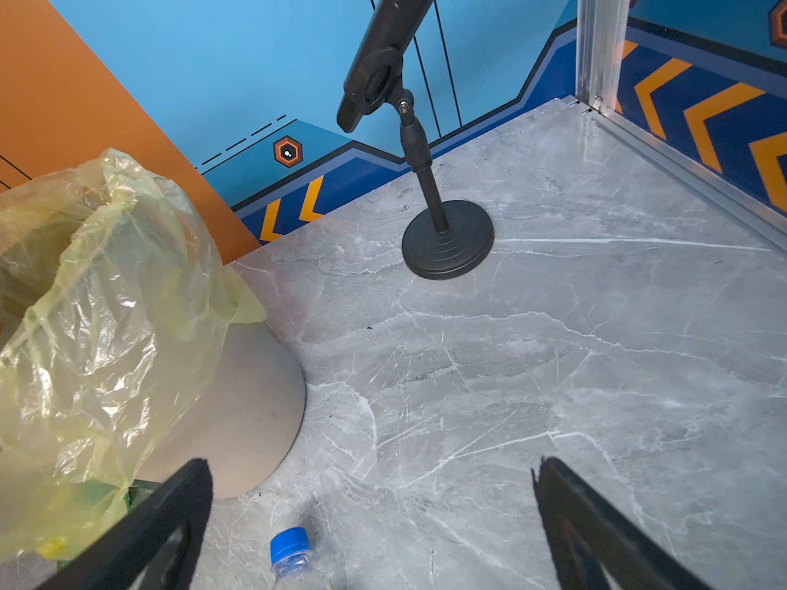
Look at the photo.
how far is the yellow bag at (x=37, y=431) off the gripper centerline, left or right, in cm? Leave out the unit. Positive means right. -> -16.1
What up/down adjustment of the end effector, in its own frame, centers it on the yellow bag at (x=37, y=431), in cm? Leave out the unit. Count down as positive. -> 4.5
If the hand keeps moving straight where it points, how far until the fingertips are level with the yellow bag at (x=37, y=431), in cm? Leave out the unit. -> 5.4
